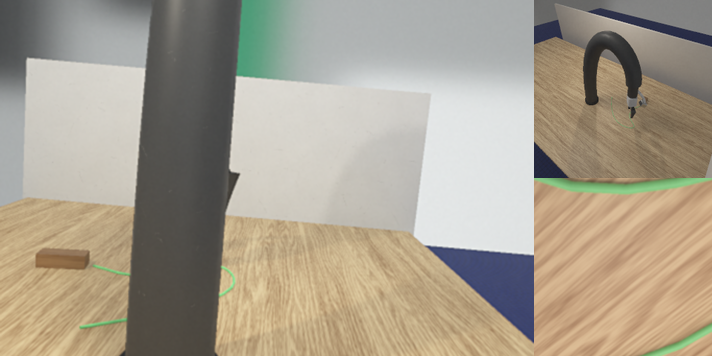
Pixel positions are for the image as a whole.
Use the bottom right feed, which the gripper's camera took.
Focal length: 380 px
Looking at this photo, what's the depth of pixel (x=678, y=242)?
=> 0.146 m
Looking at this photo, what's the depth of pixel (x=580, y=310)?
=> 0.172 m
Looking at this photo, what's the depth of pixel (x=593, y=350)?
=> 0.185 m
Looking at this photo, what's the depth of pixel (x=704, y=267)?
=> 0.152 m
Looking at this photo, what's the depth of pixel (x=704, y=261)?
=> 0.150 m
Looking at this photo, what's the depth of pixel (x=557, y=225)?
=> 0.149 m
